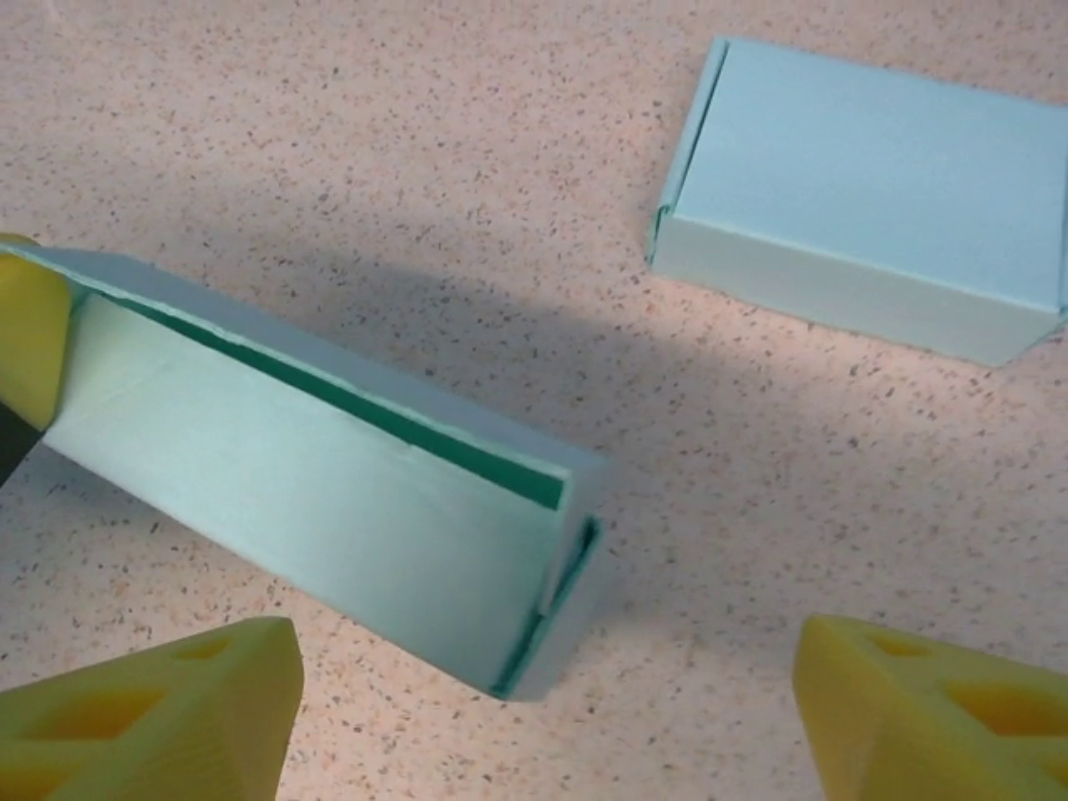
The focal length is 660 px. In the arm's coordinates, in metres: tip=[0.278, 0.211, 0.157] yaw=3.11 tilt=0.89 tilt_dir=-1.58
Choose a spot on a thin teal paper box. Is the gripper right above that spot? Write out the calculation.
Thin teal paper box: at (885, 204)
Spot straight below the gripper: (558, 682)
Gap right in the image ≈ 0.130 m
Gap up in the image ≈ 0.166 m
Image right, in the arm's axes = (cos(yaw), sin(yaw)) = (cos(3.11), sin(3.11)) = (-1.000, 0.032)
Image up, in the arm's axes = (-sin(yaw), cos(yaw)) = (-0.032, -1.000)
Move = gap right × image right + gap up × image up = 0.130 × (-1.000, 0.032) + 0.166 × (-0.032, -1.000) = (-0.135, -0.162) m
New position = tip + move = (0.278, 0.211) + (-0.135, -0.162) = (0.143, 0.049) m
Distance to move = √((-0.135)² + (-0.162)²) = 0.211 m
Lined up (within 0.02 m)? 0.211 ≥ 0.02, so no
